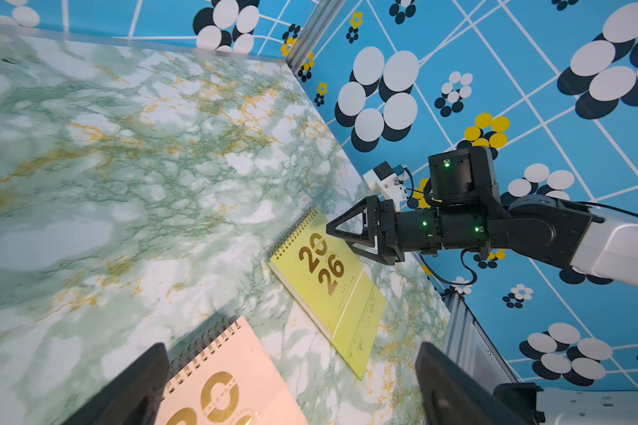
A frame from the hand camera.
<question>length the yellow-green calendar please
Give it in m. Round it. Number only.</question>
<answer>0.22</answer>
